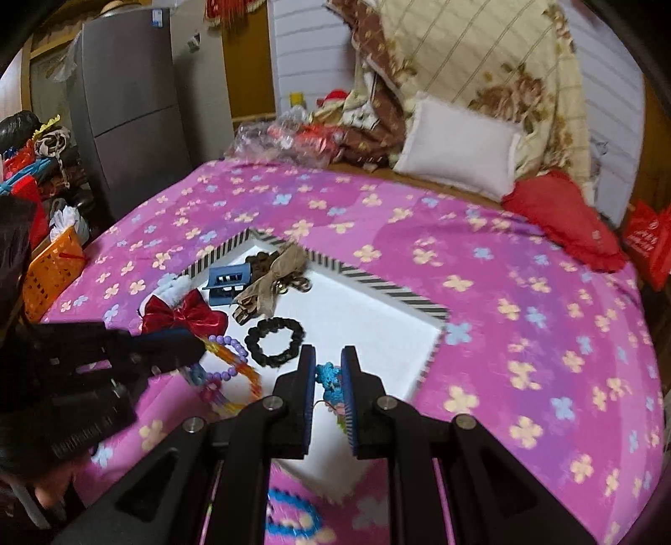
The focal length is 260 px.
Estimate the camera's range to the pink flowered bedspread at (524, 302).
303 millimetres.
Please tell me the depth of the point at (274, 176) as seen from the camera.
693 millimetres.
How far is the point at (251, 392) from me, looking through this camera?
239 millimetres.
What is the depth value of the point at (403, 126)?
762 millimetres.
Less than 600 millimetres from the camera: is that where the point at (184, 317) is? Yes or no?
Yes.
How far apart, point to point, are the point at (340, 318) and the pink flowered bedspread at (524, 302)?
287 millimetres.
Is the point at (190, 190) or is the point at (340, 318) the farther one from the camera?
The point at (190, 190).
What's the depth of the point at (321, 293) in this frame?
336 millimetres.
